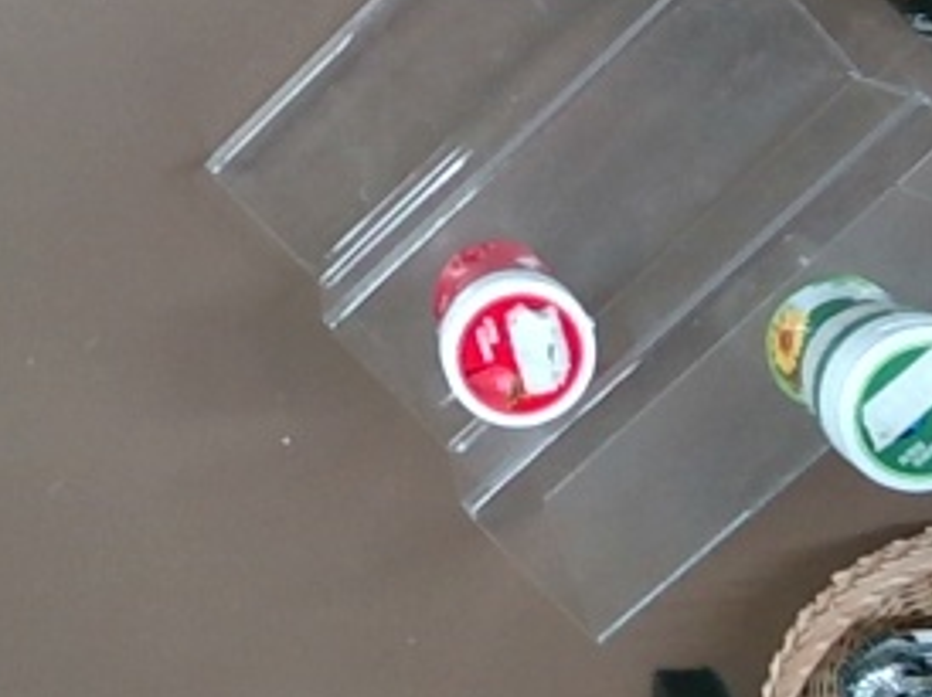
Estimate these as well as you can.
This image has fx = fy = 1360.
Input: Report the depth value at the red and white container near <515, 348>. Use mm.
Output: About 424 millimeters
